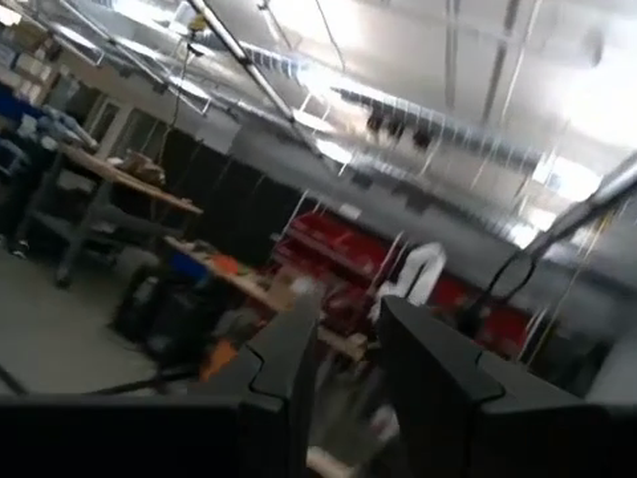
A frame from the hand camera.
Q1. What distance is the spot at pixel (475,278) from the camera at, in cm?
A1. about 452.0 cm

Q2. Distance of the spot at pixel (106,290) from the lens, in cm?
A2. about 384.6 cm

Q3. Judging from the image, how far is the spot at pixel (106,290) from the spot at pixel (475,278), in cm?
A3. about 362.9 cm

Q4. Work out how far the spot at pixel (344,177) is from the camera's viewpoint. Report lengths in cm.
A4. about 495.5 cm

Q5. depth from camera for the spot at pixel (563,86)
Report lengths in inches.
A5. about 113.4 in

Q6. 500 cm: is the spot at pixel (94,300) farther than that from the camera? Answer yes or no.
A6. no

